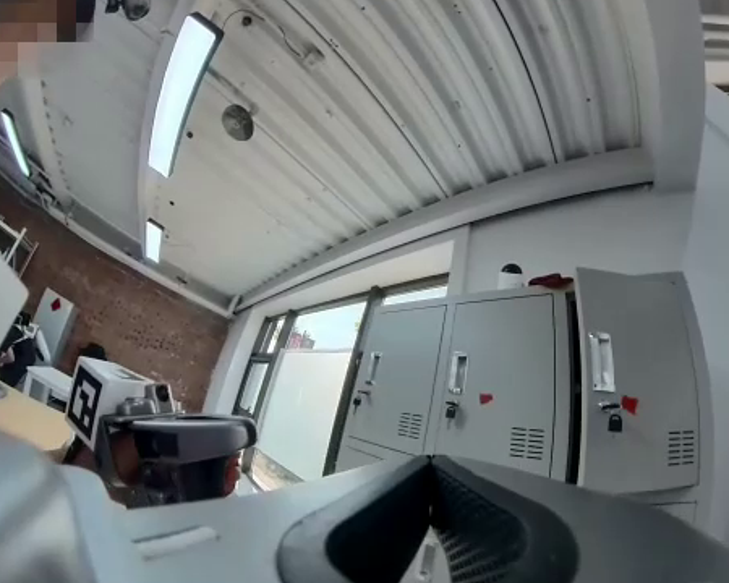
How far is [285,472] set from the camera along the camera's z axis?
2.181 meters

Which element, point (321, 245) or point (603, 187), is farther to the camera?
point (321, 245)

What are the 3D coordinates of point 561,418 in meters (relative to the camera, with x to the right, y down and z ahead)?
(0.364, 0.234, 0.324)

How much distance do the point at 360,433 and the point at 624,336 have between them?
71.0 cm

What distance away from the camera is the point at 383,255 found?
203.4 centimetres

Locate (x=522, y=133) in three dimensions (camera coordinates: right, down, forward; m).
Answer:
(0.790, -0.898, 1.063)

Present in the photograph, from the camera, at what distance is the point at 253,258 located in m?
3.368

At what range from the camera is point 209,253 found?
3.604 metres

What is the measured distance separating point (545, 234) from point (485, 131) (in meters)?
0.656

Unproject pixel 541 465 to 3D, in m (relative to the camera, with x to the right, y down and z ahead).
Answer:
(0.318, 0.320, 0.303)

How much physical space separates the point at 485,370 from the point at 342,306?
2.370 m

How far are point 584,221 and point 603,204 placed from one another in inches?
5.86

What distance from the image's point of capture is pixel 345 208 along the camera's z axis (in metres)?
2.057

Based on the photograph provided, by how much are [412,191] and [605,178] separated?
1.195 metres

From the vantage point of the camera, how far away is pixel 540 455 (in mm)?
315

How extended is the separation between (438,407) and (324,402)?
6.377 feet

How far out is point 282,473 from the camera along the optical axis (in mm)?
2212

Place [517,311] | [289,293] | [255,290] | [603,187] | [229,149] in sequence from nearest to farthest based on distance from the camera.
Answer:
[517,311] < [603,187] < [229,149] < [289,293] < [255,290]

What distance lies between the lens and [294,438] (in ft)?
7.649

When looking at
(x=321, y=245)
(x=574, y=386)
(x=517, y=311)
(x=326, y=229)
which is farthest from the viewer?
(x=321, y=245)

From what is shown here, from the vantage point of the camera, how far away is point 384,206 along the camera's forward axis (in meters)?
1.905

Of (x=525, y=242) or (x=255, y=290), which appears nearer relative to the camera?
(x=525, y=242)

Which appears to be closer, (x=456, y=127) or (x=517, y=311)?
(x=517, y=311)
